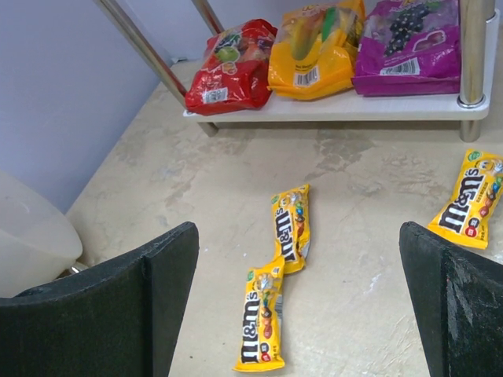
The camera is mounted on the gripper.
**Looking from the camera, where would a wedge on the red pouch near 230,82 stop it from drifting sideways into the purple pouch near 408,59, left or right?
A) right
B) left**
A) right

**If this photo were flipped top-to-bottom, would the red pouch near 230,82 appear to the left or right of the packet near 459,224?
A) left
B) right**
A) left

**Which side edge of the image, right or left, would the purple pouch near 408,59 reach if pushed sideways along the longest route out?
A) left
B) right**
A) left

